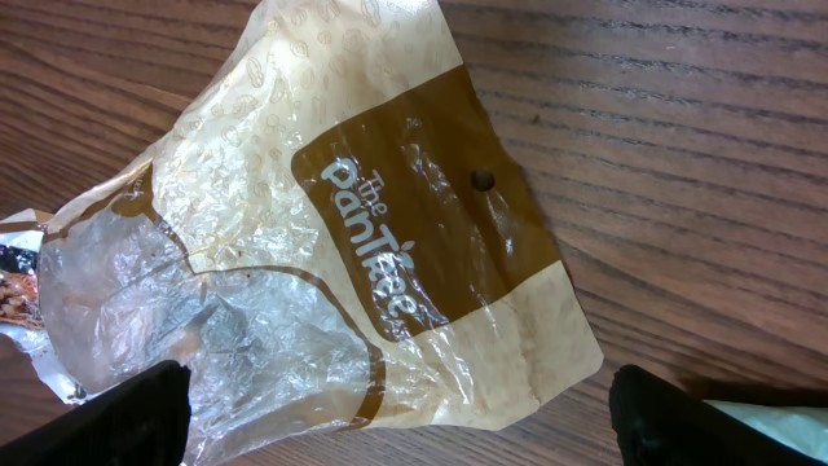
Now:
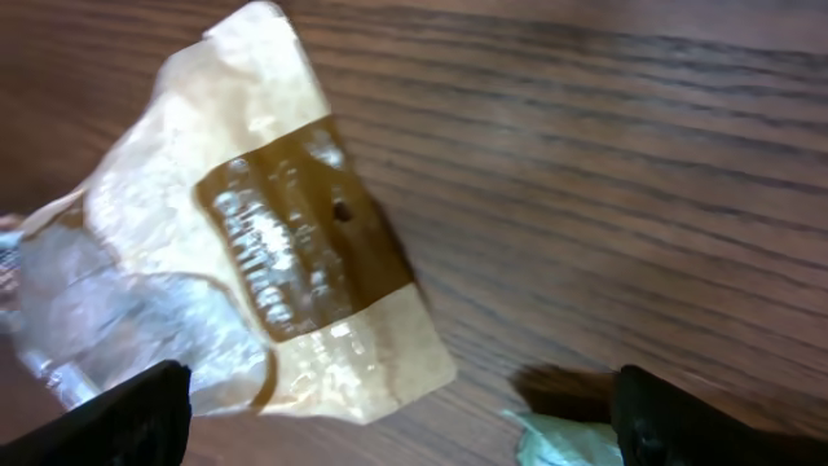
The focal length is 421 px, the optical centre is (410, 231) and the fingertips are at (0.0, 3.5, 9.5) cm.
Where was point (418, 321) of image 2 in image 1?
[563, 305]
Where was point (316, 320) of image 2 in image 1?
[446, 312]
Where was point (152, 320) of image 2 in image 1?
[223, 326]
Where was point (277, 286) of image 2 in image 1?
[401, 273]
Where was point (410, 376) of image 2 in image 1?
[553, 369]
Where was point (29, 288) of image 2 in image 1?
[54, 296]
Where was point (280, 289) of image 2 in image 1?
[404, 276]
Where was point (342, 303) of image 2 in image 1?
[480, 289]
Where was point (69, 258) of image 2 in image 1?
[123, 253]
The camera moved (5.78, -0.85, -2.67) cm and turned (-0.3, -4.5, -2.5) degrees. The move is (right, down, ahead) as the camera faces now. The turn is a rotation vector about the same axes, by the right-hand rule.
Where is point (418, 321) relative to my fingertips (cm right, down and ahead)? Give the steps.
In image 1: (563, 305)
Lens distortion: small
Corrected for the turn = (563, 305) rotated by (0.3, 4.5, 2.5) degrees = (598, 313)
Parallax in x = 598 - 418 = 180 px
Pixels from centre = 598 - 410 = 188 px
Depth = (focal length * move right - pixels from centre * move ahead) / parallax = (421 * 5.78 - 188 * (-2.67)) / 180 = (2433.38 - (-501.96)) / 180 = 2935.34 / 180 = 16.3 cm
Right of the camera = (x - centre x) * depth / focal length = (418 - 410) * 16.3 / 421 = 0.3 cm
Down from the camera = (y - centre y) * depth / focal length = (321 - 231) * 16.3 / 421 = 3.5 cm
From the fingertips = (right, down, depth) - fingertips = (0.3, 3.5, 16.3) - (0.0, 3.5, 9.5) = (0.3, 0.0, 6.8) cm
Would the fingertips close on that exact spot? no
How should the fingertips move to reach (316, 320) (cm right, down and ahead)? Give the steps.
In image 1: (446, 312)
Lens distortion: small
Corrected for the turn = (446, 312) rotated by (0.3, 4.5, 2.5) degrees = (476, 313)
Parallax in x = 476 - 316 = 160 px
Pixels from centre = 476 - 410 = 66 px
Depth = (focal length * move right - pixels from centre * move ahead) / parallax = (421 * 5.78 - 66 * (-2.67)) / 160 = (2433.38 - (-176.22)) / 160 = 2609.6 / 160 = 16.3 cm
Right of the camera = (x - centre x) * depth / focal length = (316 - 410) * 16.3 / 421 = -3.6 cm
Down from the camera = (y - centre y) * depth / focal length = (320 - 231) * 16.3 / 421 = 3.4 cm
From the fingertips = (right, down, depth) - fingertips = (-3.6, 3.4, 16.3) - (0.0, 3.5, 9.5) = (-3.6, -0.1, 6.8) cm
Would the fingertips close on that exact spot? no
